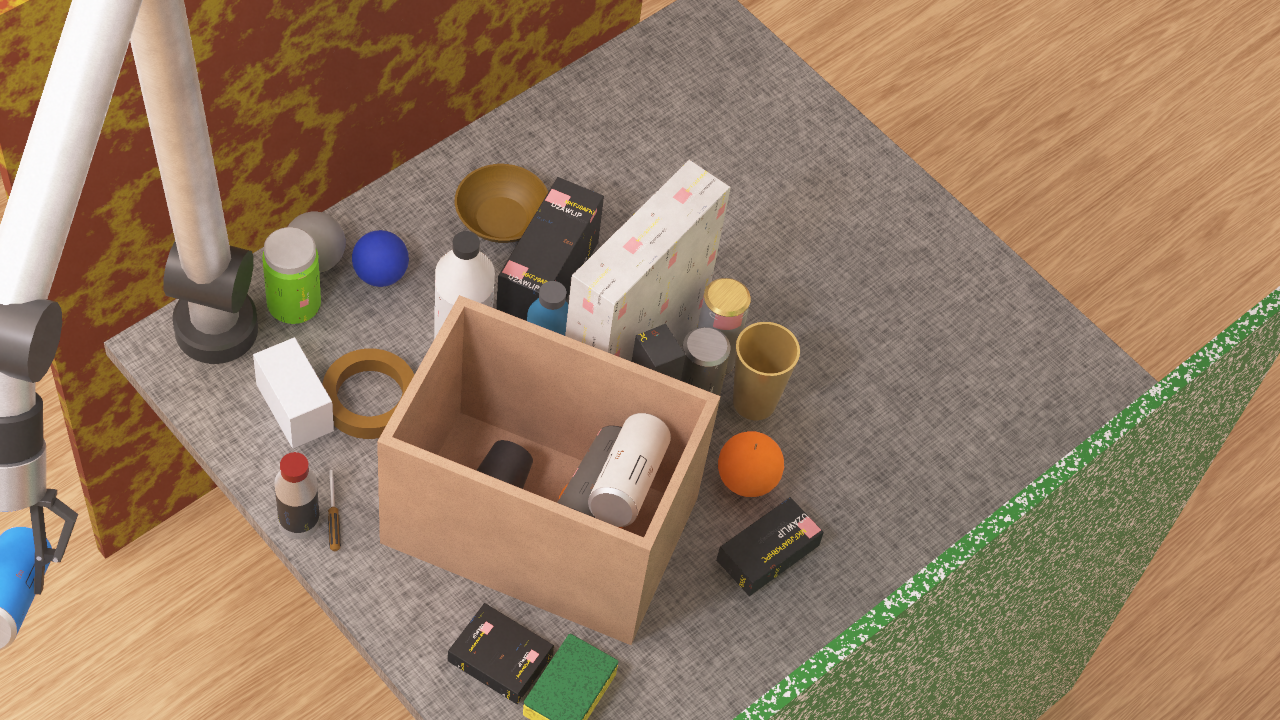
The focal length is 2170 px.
At what distance from the camera does the jar near (291, 275) appear? Reply in plain English. Along the camera's viewing axis, the jar near (291, 275) is 245 cm out.
At what distance from the camera does the box near (651, 266) appear? Reply in plain English. Along the camera's viewing axis, the box near (651, 266) is 229 cm out.
At what distance from the camera does the spot at (691, 90) appear? Reply in plain English. Along the camera's viewing axis, the spot at (691, 90) is 278 cm out.
At what distance from the camera does the spot at (525, 681) appear? Reply in plain English. Along the camera's viewing axis, the spot at (525, 681) is 228 cm out.
At what distance from the camera does the sponge near (571, 682) appear? Reply in plain English. Along the camera's viewing axis, the sponge near (571, 682) is 228 cm out.
At what distance from the camera does the spot at (677, 604) appear? Reply in plain English. Along the camera's viewing axis, the spot at (677, 604) is 238 cm out.
How far does the camera sit from the spot at (528, 525)? Reply in plain English. In this image, the depth of the spot at (528, 525) is roughly 222 cm.
